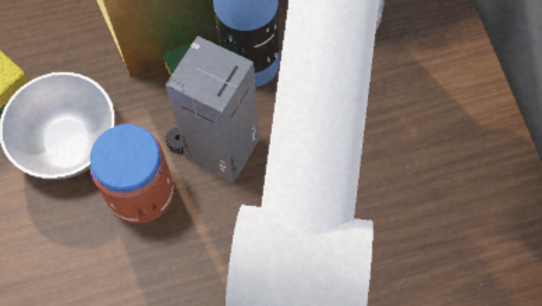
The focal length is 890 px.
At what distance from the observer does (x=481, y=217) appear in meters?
1.095

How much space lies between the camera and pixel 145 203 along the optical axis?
103.8 centimetres

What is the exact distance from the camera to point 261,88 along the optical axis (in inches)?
45.90

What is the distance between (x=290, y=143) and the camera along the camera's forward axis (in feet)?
1.939

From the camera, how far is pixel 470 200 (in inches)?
43.42
